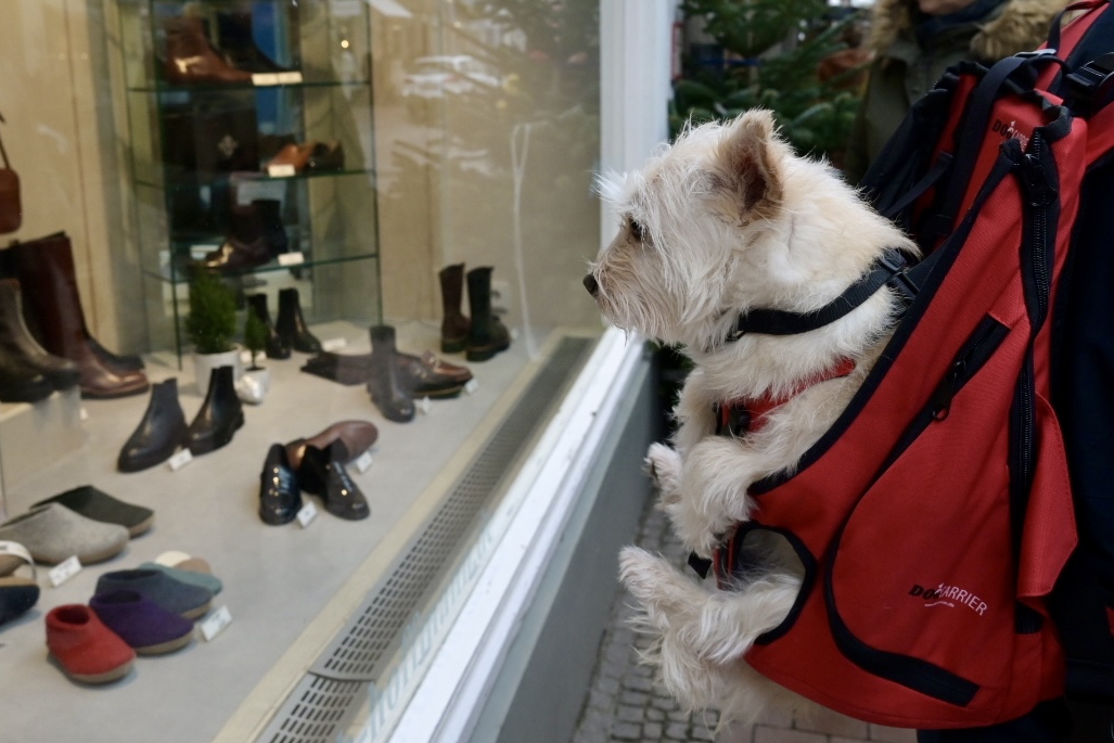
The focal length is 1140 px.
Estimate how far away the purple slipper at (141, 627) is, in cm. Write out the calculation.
Edge pixels: (91, 598), (184, 647)
Physical size across the line of sight ≈ 23.5 cm
Size in the image = √((184 - 91)² + (647 - 598)²) = 105 px
Distance from the camera = focal length × physical size / size in the image = 1140 × 23.5 / 105 = 255.1 cm
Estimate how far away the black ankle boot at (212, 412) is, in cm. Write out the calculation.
Edge pixels: (231, 366), (196, 456)
Physical size across the line of sight ≈ 32.6 cm
Size in the image = √((231 - 196)² + (456 - 366)²) = 97 px
Distance from the camera = focal length × physical size / size in the image = 1140 × 32.6 / 97 = 383.1 cm
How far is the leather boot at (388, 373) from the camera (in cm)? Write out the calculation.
Edge pixels: (375, 325), (401, 423)
Physical size across the line of sight ≈ 38.7 cm
Size in the image = √((401 - 375)² + (423 - 325)²) = 101 px
Distance from the camera = focal length × physical size / size in the image = 1140 × 38.7 / 101 = 436.8 cm
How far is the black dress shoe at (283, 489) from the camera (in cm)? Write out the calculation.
Edge pixels: (281, 444), (279, 525)
Physical size across the line of sight ≈ 24.1 cm
Size in the image = √((281 - 279)² + (525 - 444)²) = 81 px
Distance from the camera = focal length × physical size / size in the image = 1140 × 24.1 / 81 = 339.2 cm
